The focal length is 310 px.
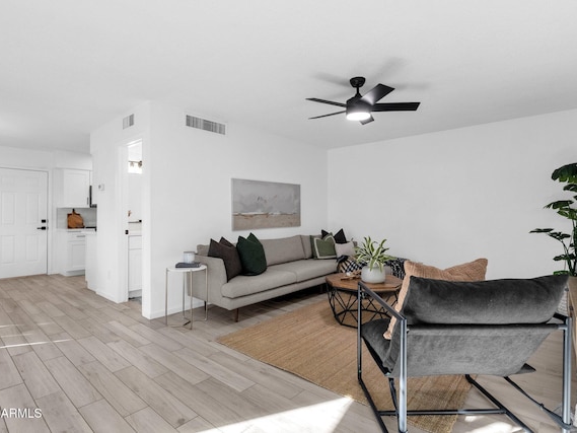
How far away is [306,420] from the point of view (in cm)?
194

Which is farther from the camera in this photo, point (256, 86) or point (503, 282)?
point (256, 86)

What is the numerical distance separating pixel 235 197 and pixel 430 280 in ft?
12.0

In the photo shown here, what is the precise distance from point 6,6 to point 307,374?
329 cm

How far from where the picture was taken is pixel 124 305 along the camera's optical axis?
14.0ft

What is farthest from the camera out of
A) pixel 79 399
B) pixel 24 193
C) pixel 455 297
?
pixel 24 193

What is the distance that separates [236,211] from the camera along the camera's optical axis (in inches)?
188

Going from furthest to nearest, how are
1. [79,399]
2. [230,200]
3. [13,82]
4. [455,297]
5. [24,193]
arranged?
1. [24,193]
2. [230,200]
3. [13,82]
4. [79,399]
5. [455,297]

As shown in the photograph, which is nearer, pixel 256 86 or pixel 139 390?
pixel 139 390

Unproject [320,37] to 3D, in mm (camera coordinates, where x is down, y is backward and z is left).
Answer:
(-1367, -2391, -248)

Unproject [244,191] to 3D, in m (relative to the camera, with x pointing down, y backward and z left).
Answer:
(-0.39, -4.91, 0.68)

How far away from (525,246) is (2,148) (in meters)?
9.09

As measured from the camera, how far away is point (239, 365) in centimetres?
261

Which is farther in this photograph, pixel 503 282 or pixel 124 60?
pixel 124 60

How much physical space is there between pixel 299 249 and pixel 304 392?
313 centimetres

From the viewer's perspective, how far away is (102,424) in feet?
6.18

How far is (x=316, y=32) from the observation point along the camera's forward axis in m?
2.34

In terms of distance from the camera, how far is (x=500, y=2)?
1.99 m

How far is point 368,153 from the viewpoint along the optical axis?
6.06 meters

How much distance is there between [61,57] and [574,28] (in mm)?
4063

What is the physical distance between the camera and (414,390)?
2.24m

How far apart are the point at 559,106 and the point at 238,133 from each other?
4311mm

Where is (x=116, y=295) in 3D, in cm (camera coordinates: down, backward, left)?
(110, -441, 240)
